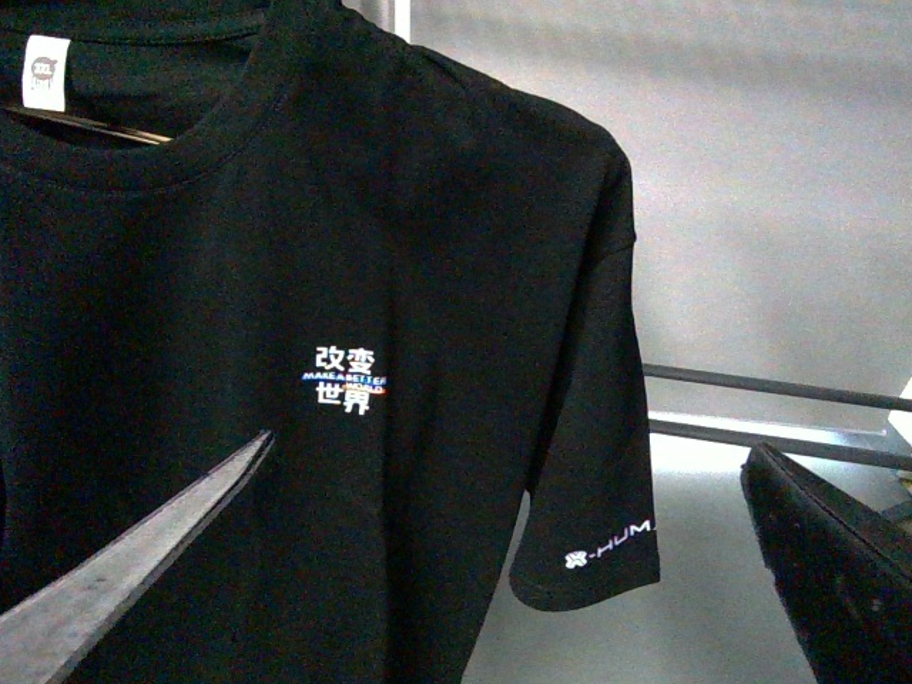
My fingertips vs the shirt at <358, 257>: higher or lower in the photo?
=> Lower
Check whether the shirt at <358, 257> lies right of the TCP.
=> No
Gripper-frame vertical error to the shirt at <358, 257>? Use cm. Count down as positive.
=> 3.2
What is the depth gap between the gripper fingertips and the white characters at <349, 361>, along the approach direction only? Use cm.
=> 17.7
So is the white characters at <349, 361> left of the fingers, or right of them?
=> left
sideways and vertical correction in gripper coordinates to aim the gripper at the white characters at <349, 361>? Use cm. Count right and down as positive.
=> -6.6, 8.8
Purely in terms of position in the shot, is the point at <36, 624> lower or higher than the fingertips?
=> Lower
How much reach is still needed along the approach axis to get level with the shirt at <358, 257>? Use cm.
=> 18.2
